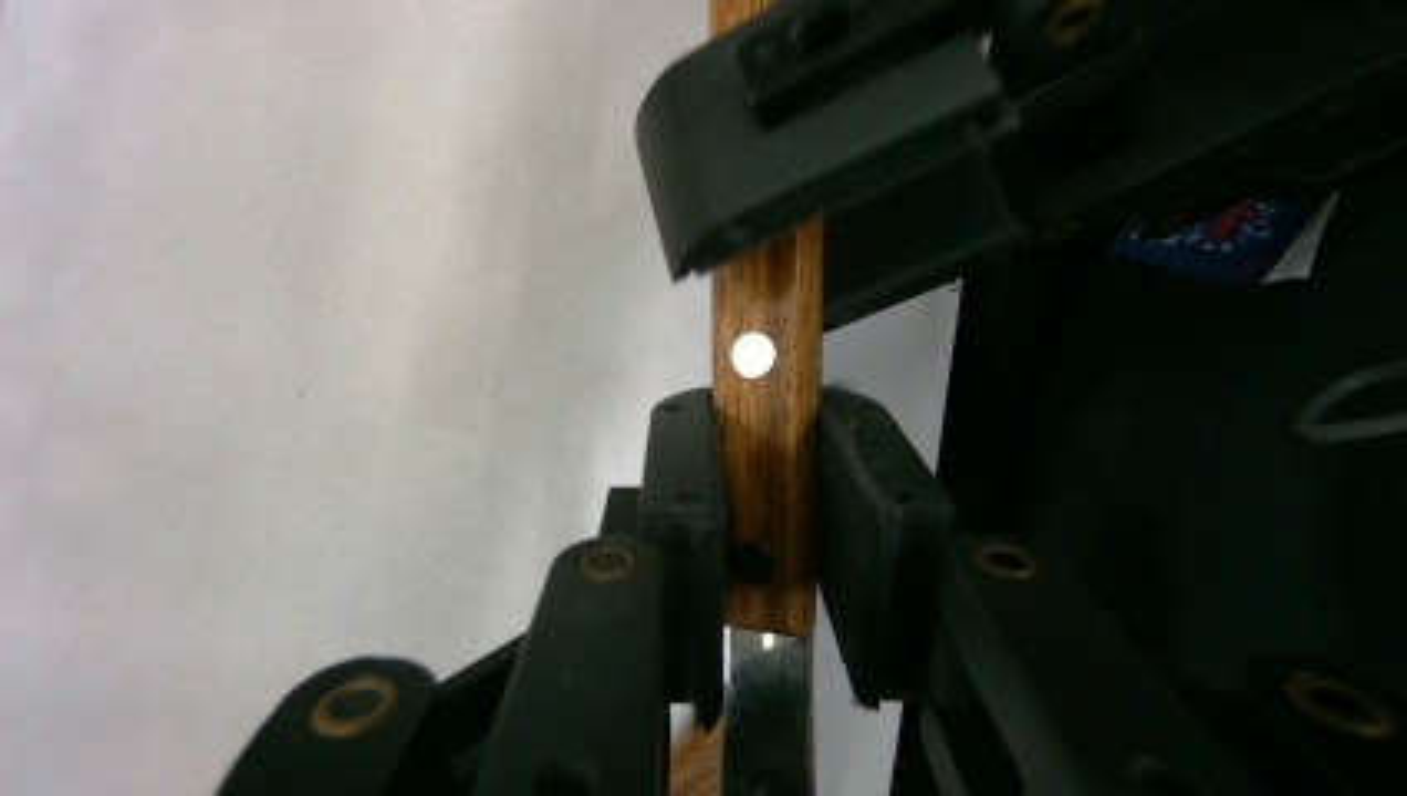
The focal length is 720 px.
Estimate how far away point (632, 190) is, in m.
0.164
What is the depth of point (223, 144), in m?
0.154
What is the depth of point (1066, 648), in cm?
5.5
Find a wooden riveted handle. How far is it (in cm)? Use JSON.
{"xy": [768, 280], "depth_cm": 8.5}
